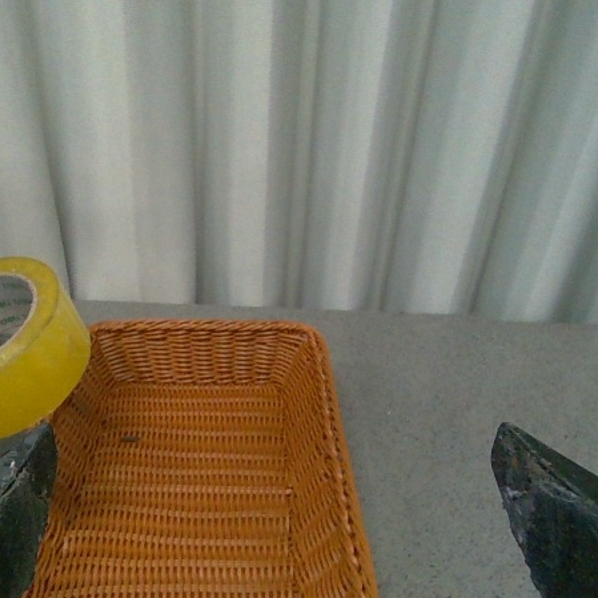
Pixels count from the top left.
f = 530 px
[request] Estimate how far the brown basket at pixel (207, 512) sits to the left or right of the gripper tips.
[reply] 19 mm left
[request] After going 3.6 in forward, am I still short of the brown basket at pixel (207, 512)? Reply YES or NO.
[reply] YES
